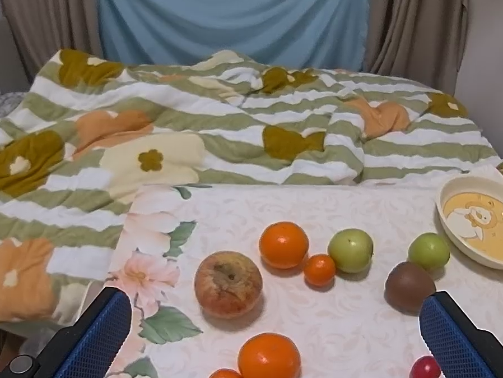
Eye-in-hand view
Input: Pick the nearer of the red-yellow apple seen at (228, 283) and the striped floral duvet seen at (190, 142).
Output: That's the red-yellow apple.
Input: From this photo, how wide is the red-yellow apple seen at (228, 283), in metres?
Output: It measures about 0.069 metres.
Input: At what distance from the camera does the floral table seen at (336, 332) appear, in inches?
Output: Estimated at 13.7 inches.
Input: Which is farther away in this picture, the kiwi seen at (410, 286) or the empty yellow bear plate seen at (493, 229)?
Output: Probably the empty yellow bear plate.
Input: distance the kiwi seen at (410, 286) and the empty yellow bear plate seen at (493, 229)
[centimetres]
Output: Just about 22.5 centimetres.
